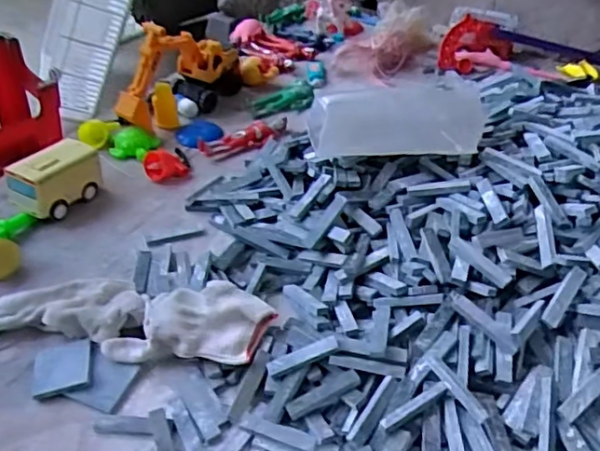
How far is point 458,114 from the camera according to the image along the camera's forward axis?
60.6cm

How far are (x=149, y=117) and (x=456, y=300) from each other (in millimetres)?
425

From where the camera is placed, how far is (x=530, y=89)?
739mm

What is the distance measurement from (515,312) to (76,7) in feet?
3.461

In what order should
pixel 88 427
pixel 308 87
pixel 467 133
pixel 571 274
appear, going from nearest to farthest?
pixel 88 427
pixel 571 274
pixel 467 133
pixel 308 87

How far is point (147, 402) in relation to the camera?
488 mm

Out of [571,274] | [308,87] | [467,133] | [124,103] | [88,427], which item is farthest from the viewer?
[308,87]

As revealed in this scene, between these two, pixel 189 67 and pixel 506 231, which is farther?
pixel 189 67

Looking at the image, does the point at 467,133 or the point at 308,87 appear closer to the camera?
the point at 467,133

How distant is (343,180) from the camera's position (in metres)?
0.613

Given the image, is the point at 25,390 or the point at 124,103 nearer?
the point at 25,390

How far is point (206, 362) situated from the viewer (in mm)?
504

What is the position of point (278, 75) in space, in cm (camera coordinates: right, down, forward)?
(-3.1, -21.0, 83.6)

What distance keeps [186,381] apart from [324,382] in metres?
0.115

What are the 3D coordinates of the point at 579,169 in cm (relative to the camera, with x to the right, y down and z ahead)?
(27.9, -5.6, 59.7)

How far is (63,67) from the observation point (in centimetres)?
121.5

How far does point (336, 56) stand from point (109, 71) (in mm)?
590

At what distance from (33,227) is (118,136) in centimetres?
16.7

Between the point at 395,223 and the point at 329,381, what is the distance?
171mm

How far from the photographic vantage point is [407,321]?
518 millimetres

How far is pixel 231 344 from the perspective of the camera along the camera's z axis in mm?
498

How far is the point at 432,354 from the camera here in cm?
49.1

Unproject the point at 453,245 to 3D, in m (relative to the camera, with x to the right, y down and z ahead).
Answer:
(0.140, 0.018, 0.546)
